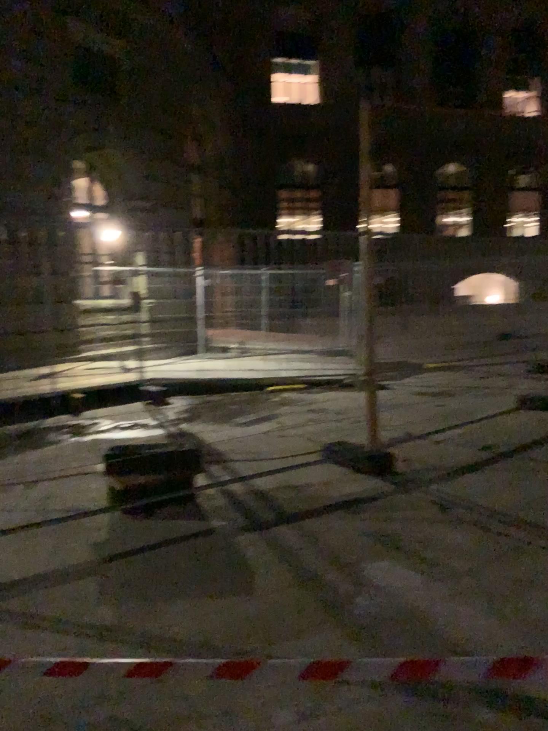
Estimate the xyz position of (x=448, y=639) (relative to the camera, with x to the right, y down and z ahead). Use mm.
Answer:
(736, 1184, 2553)

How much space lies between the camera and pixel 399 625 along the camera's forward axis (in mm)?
2680

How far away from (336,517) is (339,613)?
1.25 m

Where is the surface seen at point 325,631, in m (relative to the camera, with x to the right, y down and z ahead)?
(0.23, 1.20, 2.66)

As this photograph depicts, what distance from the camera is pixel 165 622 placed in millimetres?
2777

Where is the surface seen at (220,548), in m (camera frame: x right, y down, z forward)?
(-0.31, 1.13, 3.59)

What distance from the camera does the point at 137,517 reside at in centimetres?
412

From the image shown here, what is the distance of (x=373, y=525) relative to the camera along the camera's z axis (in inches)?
152

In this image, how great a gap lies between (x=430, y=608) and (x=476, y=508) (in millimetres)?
1404

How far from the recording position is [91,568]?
3.37 m

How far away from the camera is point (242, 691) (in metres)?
2.19

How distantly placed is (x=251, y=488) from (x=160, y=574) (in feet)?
4.85

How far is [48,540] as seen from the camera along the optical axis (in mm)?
3785

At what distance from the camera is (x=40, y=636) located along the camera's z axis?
2674 millimetres

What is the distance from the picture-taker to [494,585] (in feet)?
9.85
